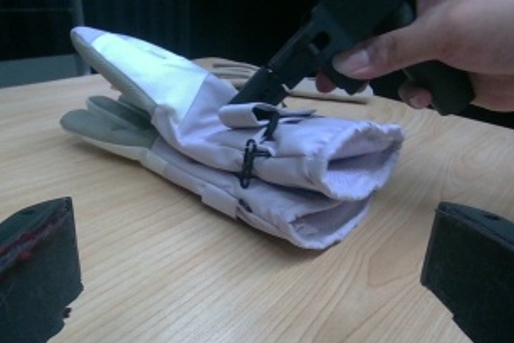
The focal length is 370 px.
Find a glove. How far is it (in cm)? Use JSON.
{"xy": [328, 155], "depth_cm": 18.7}
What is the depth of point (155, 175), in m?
0.278
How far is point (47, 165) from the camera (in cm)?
28.3
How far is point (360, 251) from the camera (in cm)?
21.2
